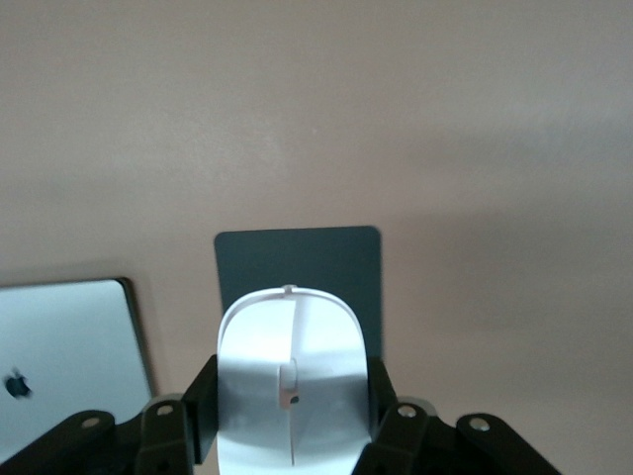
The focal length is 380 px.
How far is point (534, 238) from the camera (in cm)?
35.7
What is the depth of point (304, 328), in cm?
13.5
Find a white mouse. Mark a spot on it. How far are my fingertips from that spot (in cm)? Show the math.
Where the fingertips would meet: at (295, 386), depth ~ 16.4 cm
White mouse: at (293, 403), depth ~ 13.3 cm
Ahead = object depth - fingertip depth = 13.3 - 16.4 = -3.1 cm
Right of the fingertips ~ 0.1 cm
Down from the fingertips ~ -0.6 cm
Distance = sqrt(ahead**2 + right**2 + down**2) = sqrt((-3.1)**2 + 0.1**2 + (-0.6)**2) = 3.2 cm
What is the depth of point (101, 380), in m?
0.41
